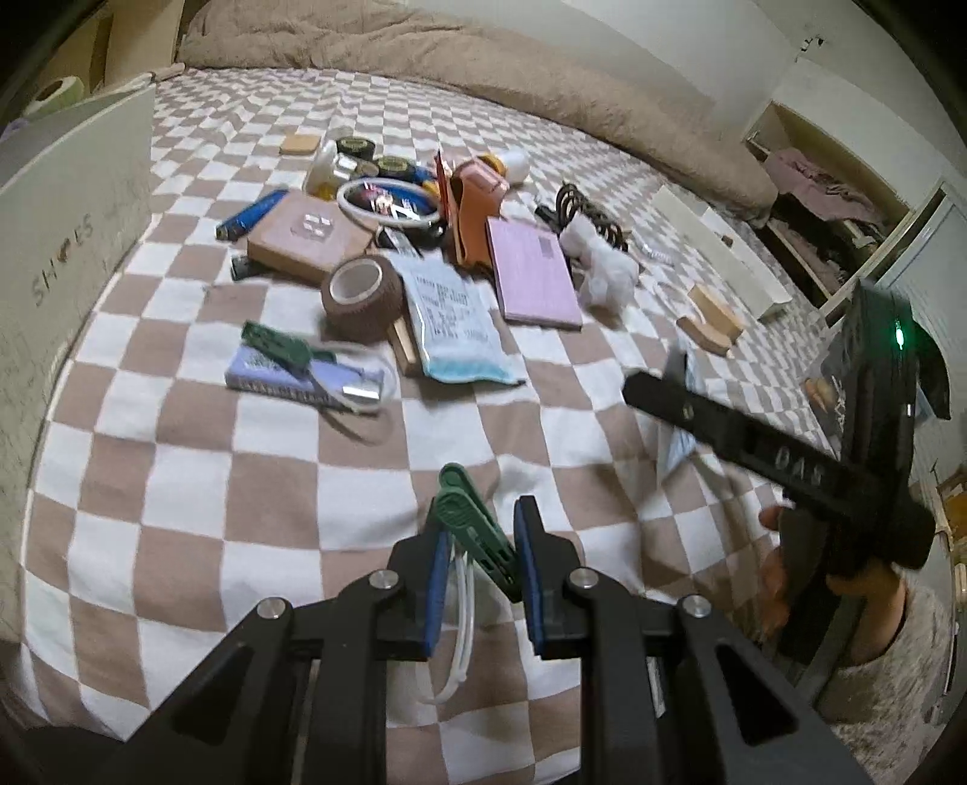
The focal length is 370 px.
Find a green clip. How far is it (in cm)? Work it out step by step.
Pixel: (458, 505)
Opposite edges: (462, 545), (497, 524)
Span in the image = √((497 − 462)² + (545 − 524)²) = 41 px
Physical span ≈ 1.2 cm
Depth = focal length × physical span ÷ span in the image = 370 × 1.2 ÷ 41 = 10.8 cm
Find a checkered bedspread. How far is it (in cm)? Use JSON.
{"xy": [182, 500], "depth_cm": 11.0}
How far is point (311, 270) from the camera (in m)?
0.194
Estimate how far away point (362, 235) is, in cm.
21.6
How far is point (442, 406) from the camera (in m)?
0.185
